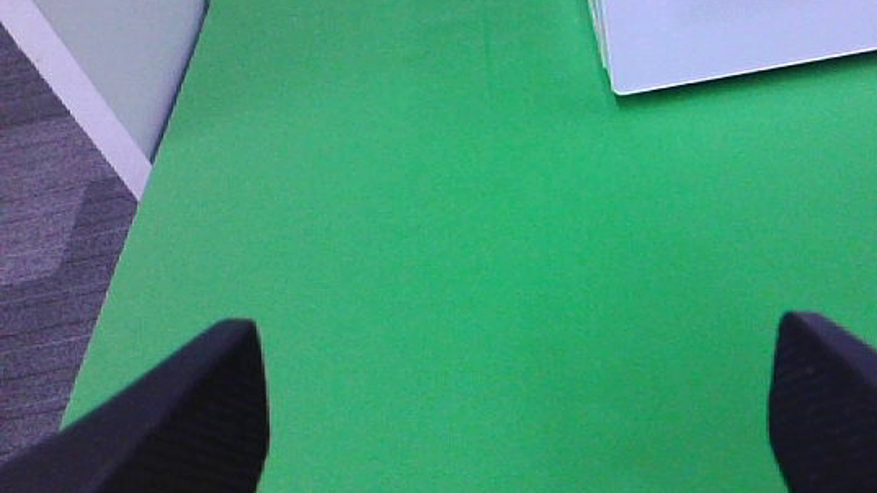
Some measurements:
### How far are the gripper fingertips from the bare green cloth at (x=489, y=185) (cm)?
41.9 cm.

